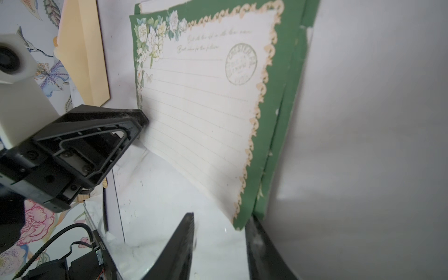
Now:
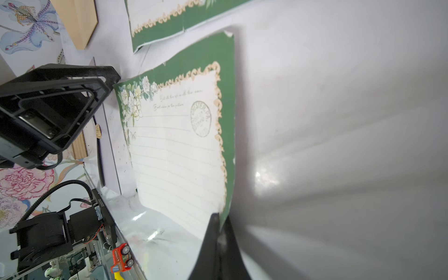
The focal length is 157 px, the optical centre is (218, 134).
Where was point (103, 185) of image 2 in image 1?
[106, 229]
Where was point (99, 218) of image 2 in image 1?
[100, 262]
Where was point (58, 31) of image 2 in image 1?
[67, 80]
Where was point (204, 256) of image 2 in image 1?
on the gripper
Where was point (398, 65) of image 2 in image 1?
[296, 215]
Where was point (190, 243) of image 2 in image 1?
out of view
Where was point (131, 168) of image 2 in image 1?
[136, 222]
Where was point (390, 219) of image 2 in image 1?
out of view
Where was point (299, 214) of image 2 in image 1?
out of view
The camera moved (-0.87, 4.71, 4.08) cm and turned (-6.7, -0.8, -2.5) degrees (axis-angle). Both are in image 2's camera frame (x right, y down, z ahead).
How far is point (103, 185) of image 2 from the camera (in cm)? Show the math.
Match in image 1: (106, 229)
Lens distortion: small, but non-square pixels can throw off triangulation
Estimated depth: about 33.9 cm
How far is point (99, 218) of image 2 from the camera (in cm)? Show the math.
Match in image 1: (100, 262)
Lens distortion: small, but non-square pixels can throw off triangulation
Estimated depth: about 40.0 cm
